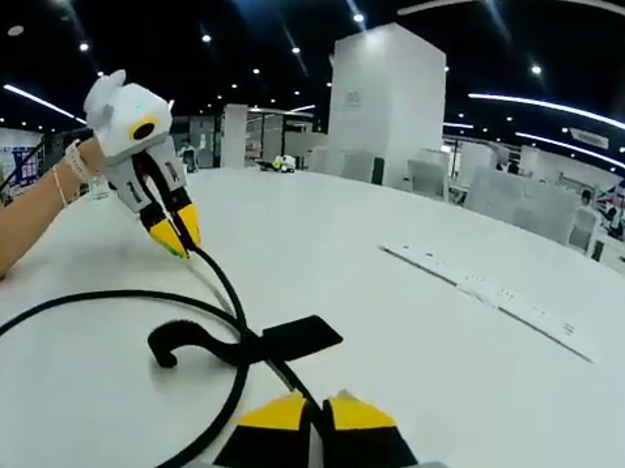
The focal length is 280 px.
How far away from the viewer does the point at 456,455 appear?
8.3 centimetres

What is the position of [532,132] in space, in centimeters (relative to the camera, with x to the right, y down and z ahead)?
(450.8, -227.7, 407.0)

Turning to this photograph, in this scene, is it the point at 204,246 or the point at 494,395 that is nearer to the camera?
the point at 494,395

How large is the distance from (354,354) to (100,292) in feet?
0.71

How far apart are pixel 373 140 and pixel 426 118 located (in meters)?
0.81

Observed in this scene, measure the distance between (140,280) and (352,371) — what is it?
0.686 feet

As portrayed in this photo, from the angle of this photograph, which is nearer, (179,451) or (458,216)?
(179,451)

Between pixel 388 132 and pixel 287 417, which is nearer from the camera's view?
pixel 287 417

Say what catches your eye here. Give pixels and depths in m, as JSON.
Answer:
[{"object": "strap", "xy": [300, 335], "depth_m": 0.174}]

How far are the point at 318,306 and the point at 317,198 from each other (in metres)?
0.51

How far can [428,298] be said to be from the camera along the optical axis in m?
0.23

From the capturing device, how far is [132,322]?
0.16 m

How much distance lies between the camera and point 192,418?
0.328 ft

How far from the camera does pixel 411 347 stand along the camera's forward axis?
16.6 cm

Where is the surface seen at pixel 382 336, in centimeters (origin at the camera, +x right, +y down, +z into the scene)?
(4.9, 7.0, 17.7)

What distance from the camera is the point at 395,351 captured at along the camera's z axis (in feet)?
0.53

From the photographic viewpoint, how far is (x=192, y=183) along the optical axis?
913 millimetres

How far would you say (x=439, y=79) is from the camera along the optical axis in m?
2.86
